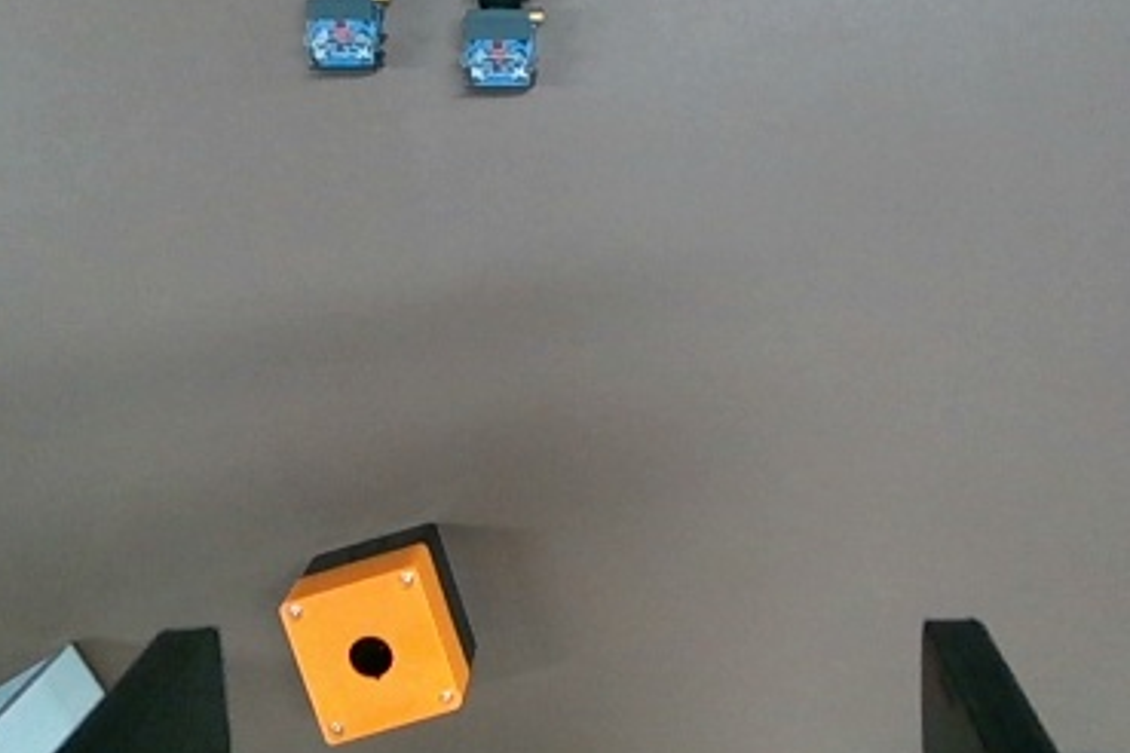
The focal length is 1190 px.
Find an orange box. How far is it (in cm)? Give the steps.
Pixel: (378, 629)
Edge pixels: (298, 663), (461, 608)
Size in the image = √((461 − 298)² + (663 − 608)²) = 172 px
Physical size ≈ 8.4 cm
Distance from the camera = focal length × physical size ÷ size in the image = 1190 × 8.4 ÷ 172 = 58.1 cm
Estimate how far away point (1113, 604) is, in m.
0.662
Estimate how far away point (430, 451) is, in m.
0.646
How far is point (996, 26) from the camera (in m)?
0.626
